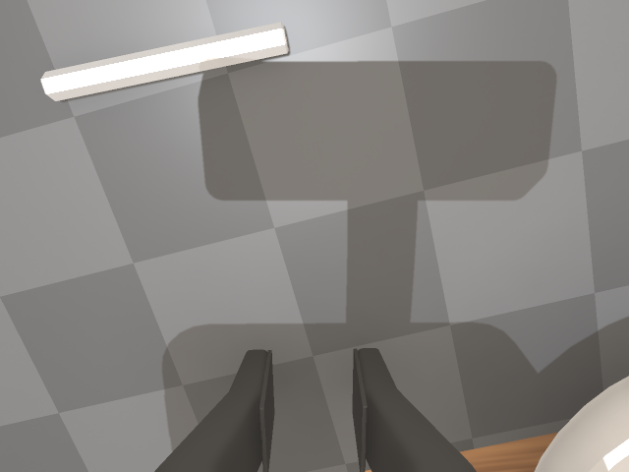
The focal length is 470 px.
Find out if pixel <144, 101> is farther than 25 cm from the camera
No.
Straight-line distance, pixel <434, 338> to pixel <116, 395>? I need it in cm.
8.8
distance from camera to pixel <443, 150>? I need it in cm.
10.8
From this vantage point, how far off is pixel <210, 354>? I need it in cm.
12.5
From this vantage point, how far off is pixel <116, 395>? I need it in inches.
5.1
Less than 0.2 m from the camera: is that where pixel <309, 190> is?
Yes.
